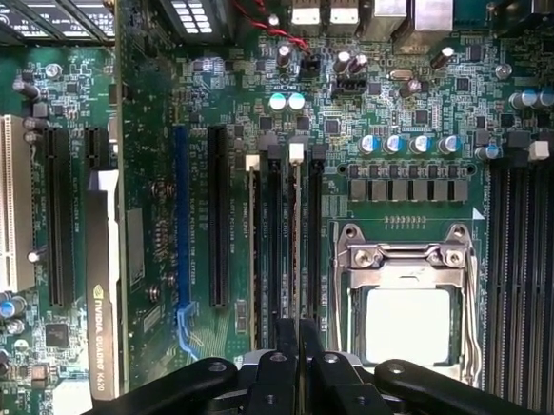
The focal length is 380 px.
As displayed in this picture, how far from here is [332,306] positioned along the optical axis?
7.58 inches

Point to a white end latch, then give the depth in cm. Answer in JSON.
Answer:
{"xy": [295, 152], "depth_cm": 17.3}

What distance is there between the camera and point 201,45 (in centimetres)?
19.0

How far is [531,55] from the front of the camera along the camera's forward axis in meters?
0.20

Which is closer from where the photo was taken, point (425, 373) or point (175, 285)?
point (425, 373)

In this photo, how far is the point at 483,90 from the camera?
0.19m

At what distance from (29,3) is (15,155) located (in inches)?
2.70

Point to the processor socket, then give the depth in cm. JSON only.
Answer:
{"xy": [411, 316], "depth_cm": 18.9}

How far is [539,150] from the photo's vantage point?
0.18 meters

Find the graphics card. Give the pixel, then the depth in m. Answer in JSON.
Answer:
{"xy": [102, 297], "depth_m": 0.123}

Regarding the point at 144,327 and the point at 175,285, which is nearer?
the point at 144,327

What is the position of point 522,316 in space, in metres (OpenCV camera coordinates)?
(0.128, 0.057, 0.196)

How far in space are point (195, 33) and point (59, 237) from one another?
4.68 inches

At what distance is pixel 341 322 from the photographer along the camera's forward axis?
19.2 centimetres

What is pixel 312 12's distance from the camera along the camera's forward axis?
17.4 cm

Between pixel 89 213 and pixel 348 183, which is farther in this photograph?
pixel 348 183

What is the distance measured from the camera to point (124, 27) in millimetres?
122

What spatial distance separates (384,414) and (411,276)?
0.401 feet

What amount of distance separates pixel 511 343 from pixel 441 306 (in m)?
0.04

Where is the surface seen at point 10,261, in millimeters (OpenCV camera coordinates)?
(-129, 26, 176)
